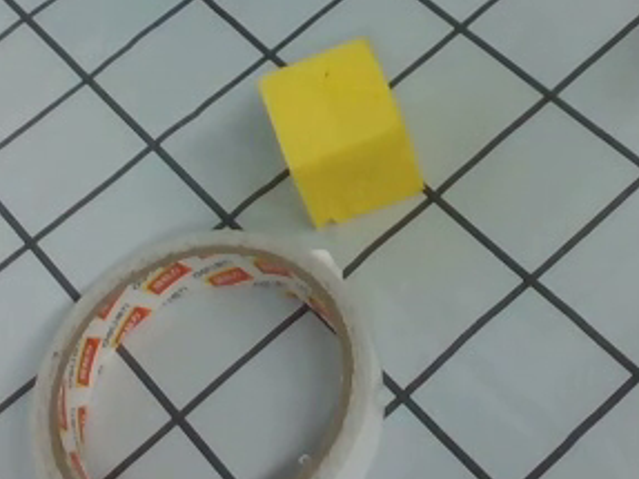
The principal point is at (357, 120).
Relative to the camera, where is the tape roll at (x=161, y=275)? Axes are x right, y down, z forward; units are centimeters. -5.5, 4.4, 37.9
